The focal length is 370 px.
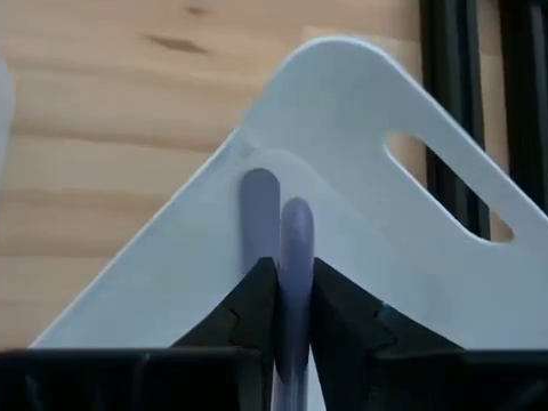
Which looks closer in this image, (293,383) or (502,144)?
(293,383)

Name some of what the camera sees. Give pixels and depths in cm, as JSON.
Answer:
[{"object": "silver spoon", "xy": [295, 268], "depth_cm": 8.9}]

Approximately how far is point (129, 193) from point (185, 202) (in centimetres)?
2.5

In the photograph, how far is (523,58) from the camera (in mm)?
223

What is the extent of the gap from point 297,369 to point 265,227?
91 mm

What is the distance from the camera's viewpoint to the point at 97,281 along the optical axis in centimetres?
15.4

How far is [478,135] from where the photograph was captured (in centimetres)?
20.7

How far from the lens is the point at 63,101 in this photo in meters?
0.158

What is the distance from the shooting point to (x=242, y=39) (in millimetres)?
182

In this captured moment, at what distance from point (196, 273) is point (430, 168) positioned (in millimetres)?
137

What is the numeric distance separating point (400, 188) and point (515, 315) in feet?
0.314

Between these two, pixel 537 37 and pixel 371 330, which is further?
pixel 537 37

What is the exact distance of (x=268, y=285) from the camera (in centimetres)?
8.3

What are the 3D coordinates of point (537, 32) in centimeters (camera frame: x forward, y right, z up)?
(22.3, 15.5, 10.2)

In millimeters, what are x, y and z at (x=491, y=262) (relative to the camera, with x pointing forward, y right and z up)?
(202, 117, -31)

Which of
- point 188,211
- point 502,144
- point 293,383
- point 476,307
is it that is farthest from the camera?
point 502,144

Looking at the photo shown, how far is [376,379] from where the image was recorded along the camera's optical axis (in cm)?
6.1

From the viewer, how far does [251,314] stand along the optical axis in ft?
0.226
